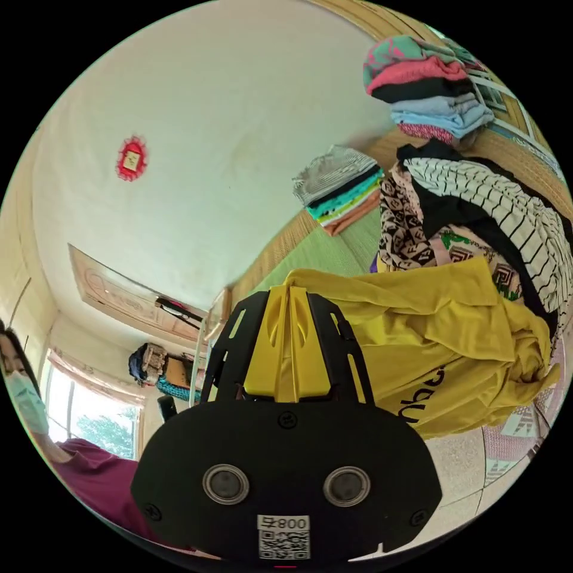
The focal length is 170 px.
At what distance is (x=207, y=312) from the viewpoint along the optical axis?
1592 mm

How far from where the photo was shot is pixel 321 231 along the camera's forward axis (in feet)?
2.346

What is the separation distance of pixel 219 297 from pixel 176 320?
0.974 meters

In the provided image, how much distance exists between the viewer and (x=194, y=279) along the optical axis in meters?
1.272

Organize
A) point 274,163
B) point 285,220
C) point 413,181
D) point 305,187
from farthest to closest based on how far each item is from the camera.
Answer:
point 285,220
point 274,163
point 305,187
point 413,181

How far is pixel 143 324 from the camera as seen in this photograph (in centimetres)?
181.7

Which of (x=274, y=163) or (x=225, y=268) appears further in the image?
(x=225, y=268)

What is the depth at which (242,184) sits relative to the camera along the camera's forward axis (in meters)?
0.812

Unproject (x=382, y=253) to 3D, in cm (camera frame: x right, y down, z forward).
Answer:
(22.0, -8.8, 35.5)

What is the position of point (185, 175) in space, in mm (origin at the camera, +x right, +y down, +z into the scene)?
(-591, -656, 708)

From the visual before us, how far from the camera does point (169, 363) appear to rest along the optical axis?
2150mm

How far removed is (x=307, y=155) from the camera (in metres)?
0.727

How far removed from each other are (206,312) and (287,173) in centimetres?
145.0

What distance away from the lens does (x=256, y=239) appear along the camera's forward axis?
1.082 meters

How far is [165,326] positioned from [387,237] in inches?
101.05

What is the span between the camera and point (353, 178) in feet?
1.534

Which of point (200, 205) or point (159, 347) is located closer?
point (200, 205)

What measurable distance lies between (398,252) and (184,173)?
1085 mm

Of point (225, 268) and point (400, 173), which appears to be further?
point (225, 268)

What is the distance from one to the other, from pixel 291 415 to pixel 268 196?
103.5cm

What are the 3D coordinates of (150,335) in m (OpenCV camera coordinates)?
(-1.998, 0.633, 1.861)

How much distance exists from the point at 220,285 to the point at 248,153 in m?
1.020

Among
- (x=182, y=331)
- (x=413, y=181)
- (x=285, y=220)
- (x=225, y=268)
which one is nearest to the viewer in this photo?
(x=413, y=181)
